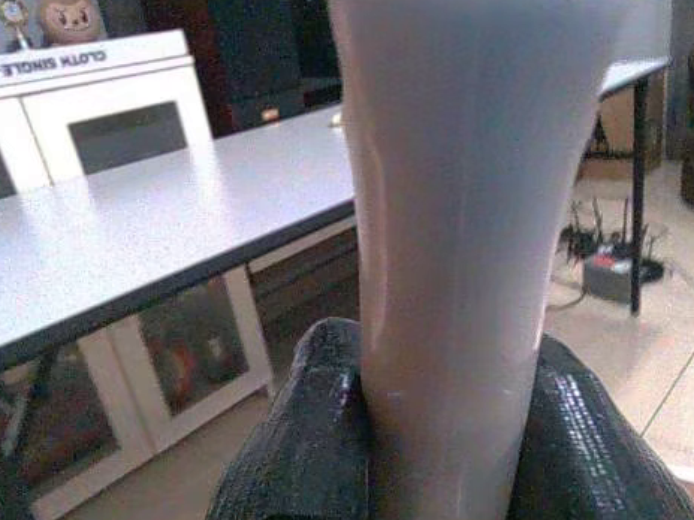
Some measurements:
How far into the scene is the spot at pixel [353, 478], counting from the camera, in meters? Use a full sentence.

In camera coordinates, the spot at pixel [353, 478] has a depth of 0.061 meters.

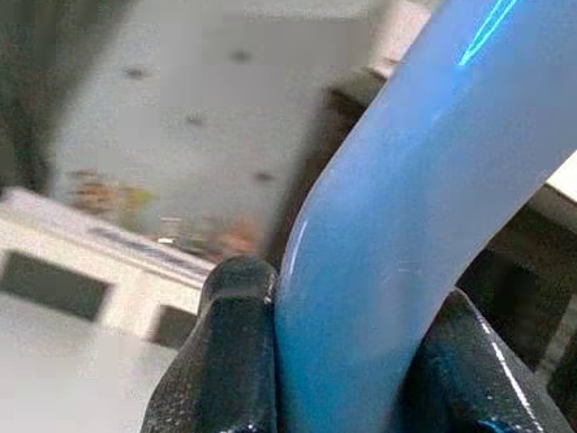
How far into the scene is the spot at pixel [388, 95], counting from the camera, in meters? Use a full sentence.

In camera coordinates, the spot at pixel [388, 95] has a depth of 0.068 meters.

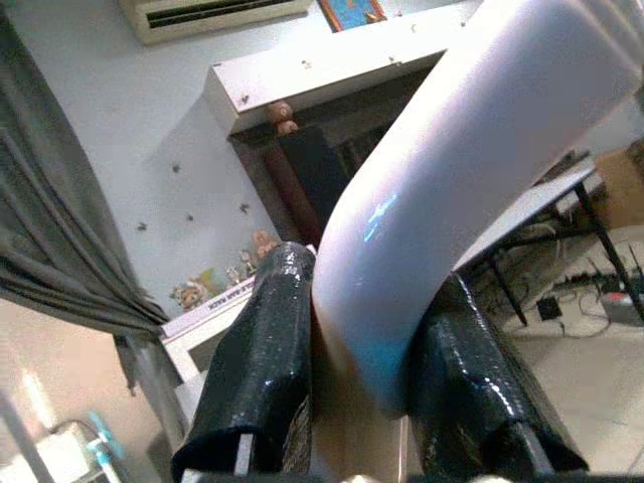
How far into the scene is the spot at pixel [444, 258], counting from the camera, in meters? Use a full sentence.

In camera coordinates, the spot at pixel [444, 258] has a depth of 0.062 meters.

